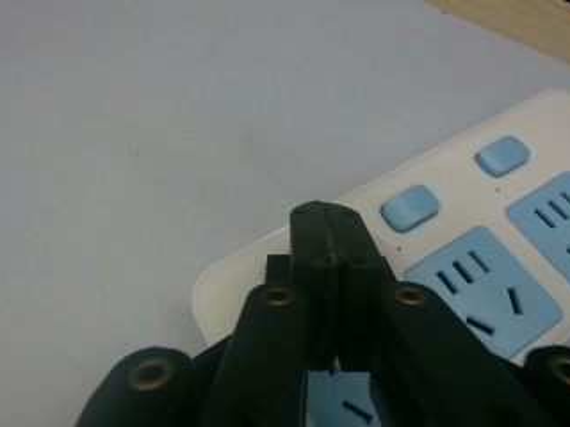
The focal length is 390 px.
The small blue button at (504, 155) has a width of 1.0 cm.
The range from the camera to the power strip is 12.1 cm.
